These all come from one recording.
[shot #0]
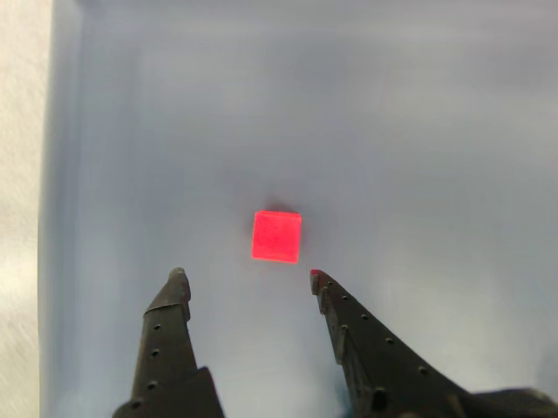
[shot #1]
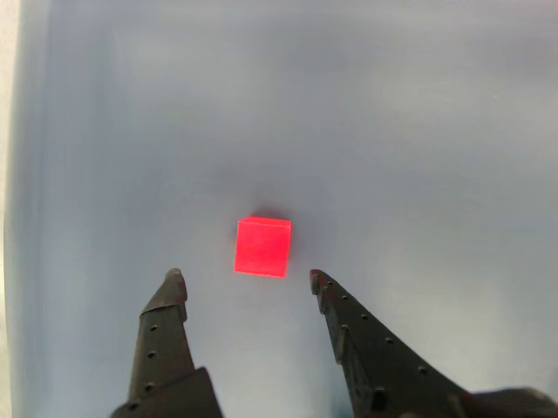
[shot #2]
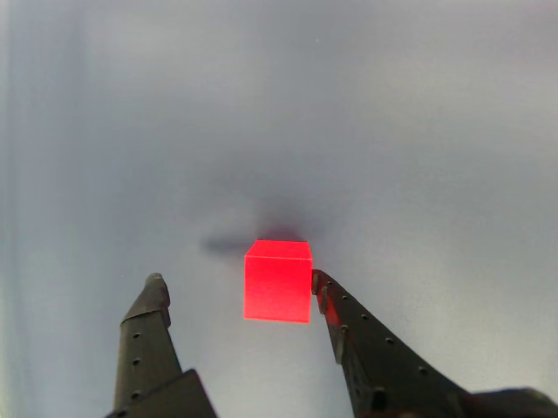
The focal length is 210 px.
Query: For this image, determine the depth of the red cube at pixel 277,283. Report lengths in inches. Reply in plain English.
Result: 4.5 in.
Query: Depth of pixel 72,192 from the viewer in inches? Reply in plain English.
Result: Approximately 5.9 in.
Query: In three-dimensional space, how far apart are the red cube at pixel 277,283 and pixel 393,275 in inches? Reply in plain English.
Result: About 3.6 in.
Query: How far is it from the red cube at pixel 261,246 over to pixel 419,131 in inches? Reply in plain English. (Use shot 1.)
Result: Approximately 6.0 in.
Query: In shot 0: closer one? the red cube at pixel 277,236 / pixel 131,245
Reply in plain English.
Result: The closer one is the red cube at pixel 277,236.
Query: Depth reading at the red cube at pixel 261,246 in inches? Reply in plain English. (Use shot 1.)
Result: Roughly 5.4 in from the viewpoint.
